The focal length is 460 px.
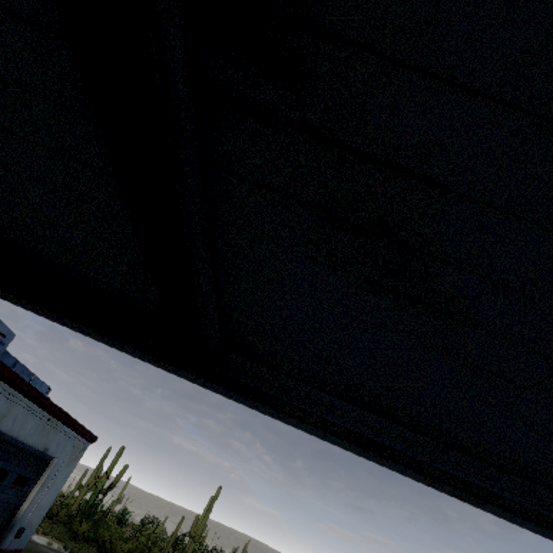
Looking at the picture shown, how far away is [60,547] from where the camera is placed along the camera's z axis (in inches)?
990

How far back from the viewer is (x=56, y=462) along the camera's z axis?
12062 millimetres

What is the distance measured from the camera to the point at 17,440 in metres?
10.3

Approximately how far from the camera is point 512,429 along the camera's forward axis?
2.64 metres

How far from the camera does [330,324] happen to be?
8.50 ft

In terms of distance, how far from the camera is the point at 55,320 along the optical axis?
3.78 meters

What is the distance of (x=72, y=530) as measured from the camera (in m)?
31.0

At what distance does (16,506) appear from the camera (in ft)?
36.9
